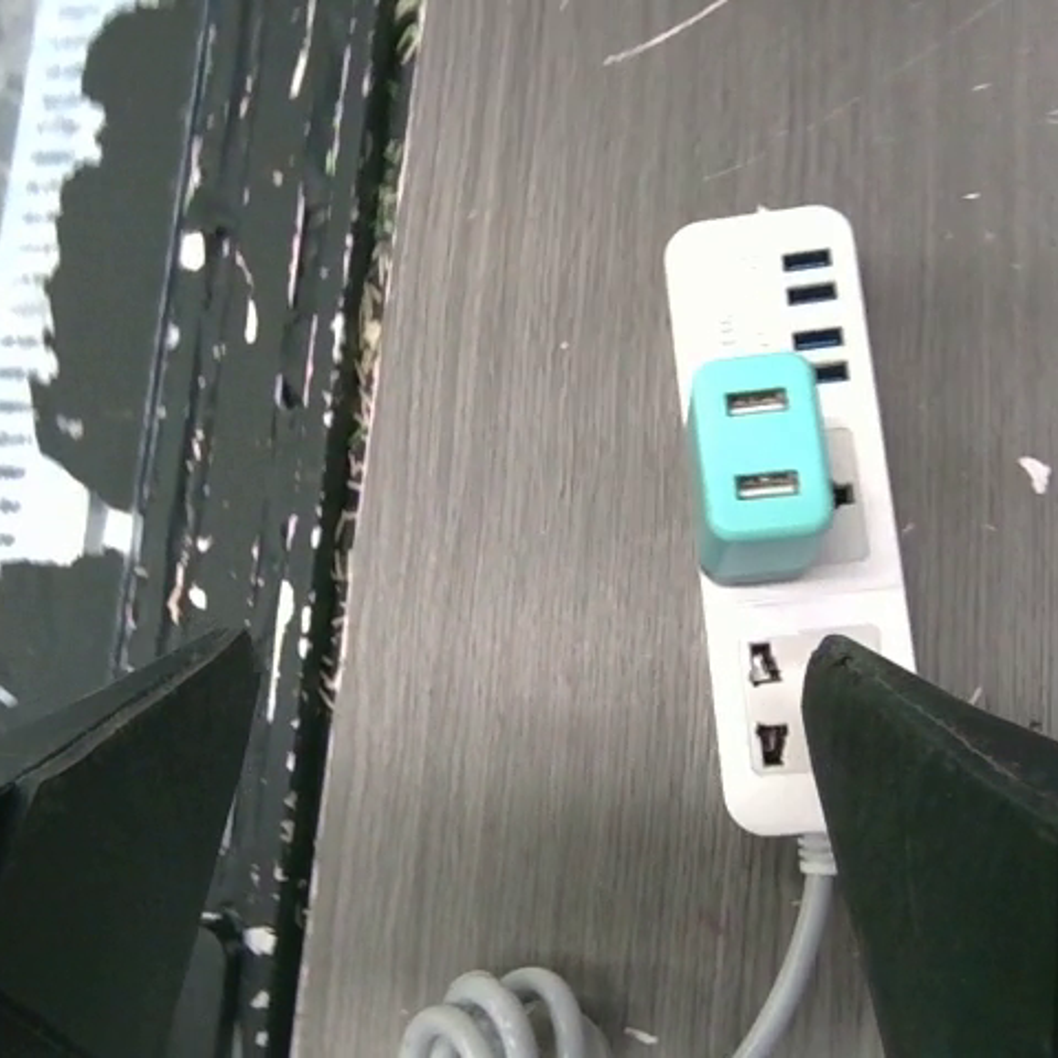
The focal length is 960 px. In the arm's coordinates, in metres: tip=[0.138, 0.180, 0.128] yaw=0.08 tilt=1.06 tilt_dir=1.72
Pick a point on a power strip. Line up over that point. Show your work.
Power strip: at (761, 265)
Spot straight below the gripper: (577, 684)
Error right in the image ~ 0.052 m
Error up in the image ~ 0.106 m
Image right, in the arm's axes = (cos(yaw), sin(yaw)) = (cos(0.08), sin(0.08)) = (0.997, 0.080)
Image up, in the arm's axes = (-sin(yaw), cos(yaw)) = (-0.080, 0.997)
Move = error right * image right + error up * image up = 0.052 * (0.997, 0.080) + 0.106 * (-0.080, 0.997) = (0.043, 0.110) m
Target = tip + move = (0.138, 0.180) + (0.043, 0.110) = (0.181, 0.290) m
Length of the move = sqrt(0.043**2 + 0.110**2) = 0.118 m
Already lined up (within 0.02 m)? 0.118 >= 0.02, so no
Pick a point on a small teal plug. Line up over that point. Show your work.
Small teal plug: at (754, 419)
Spot straight below the gripper: (577, 684)
Error right in the image ~ 0.043 m
Error up in the image ~ 0.051 m
Image right, in the arm's axes = (cos(yaw), sin(yaw)) = (cos(0.08), sin(0.08)) = (0.997, 0.080)
Image up, in the arm's axes = (-sin(yaw), cos(yaw)) = (-0.080, 0.997)
Move = error right * image right + error up * image up = 0.043 * (0.997, 0.080) + 0.051 * (-0.080, 0.997) = (0.039, 0.054) m
Target = tip + move = (0.138, 0.180) + (0.039, 0.054) = (0.177, 0.234) m
Length of the move = sqrt(0.039**2 + 0.054**2) = 0.067 m
Already lined up (within 0.02 m)? 0.067 >= 0.02, so no
